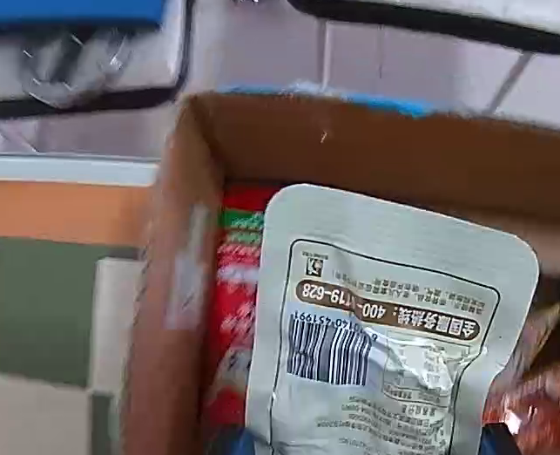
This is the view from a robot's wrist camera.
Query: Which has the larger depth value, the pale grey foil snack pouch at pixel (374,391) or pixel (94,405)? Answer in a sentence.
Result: Ranking the pale grey foil snack pouch at pixel (374,391) and pixel (94,405) by depth, the farther comes out as pixel (94,405).
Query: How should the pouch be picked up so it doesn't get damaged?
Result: Grip it gently by its flat sealed edge, without squeezing the filled middle.
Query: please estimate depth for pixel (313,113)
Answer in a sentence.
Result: Pixel (313,113) is at a depth of 177 millimetres.
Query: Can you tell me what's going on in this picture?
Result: A pale pouch with a barcode and Chinese printing is held over an open cardboard box that has red packaging and other items inside.
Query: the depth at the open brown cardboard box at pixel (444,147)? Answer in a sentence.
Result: Measured from the camera, the open brown cardboard box at pixel (444,147) is 190 millimetres away.
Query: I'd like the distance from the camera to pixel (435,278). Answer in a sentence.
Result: Measured from the camera, pixel (435,278) is 108 millimetres away.
